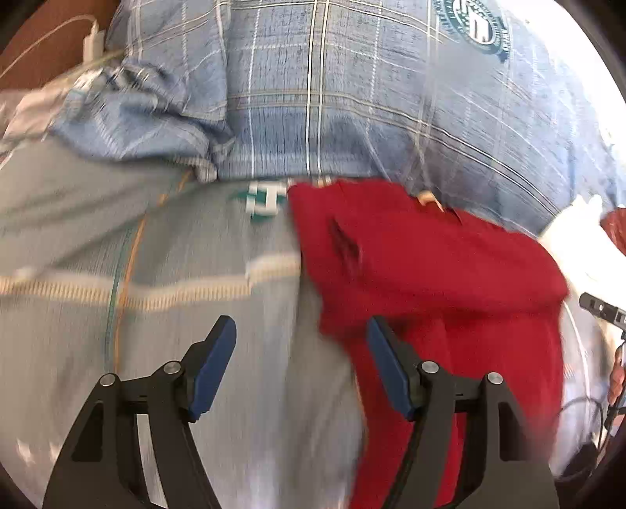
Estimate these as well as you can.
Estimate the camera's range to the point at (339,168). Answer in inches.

approx. 11.9 inches

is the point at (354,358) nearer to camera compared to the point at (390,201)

yes

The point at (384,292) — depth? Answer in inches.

approx. 6.2 inches

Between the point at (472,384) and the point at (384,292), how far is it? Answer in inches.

approx. 3.9 inches

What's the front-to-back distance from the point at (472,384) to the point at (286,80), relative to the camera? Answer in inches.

approx. 6.7 inches

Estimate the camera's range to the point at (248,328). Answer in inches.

approx. 6.8 inches

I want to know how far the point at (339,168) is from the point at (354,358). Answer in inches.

approx. 9.4 inches

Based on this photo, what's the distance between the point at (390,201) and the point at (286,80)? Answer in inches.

approx. 7.7 inches

